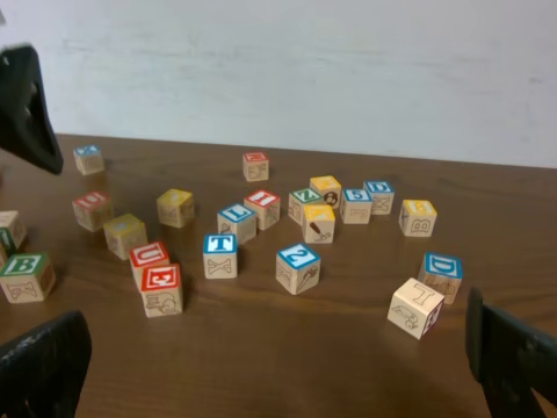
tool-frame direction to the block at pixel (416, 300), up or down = down
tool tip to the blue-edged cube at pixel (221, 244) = 25.8 cm
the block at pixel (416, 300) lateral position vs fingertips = 11.1 cm right
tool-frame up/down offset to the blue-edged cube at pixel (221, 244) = 10.4 cm down
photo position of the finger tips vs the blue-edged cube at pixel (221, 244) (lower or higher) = lower
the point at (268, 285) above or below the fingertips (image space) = above
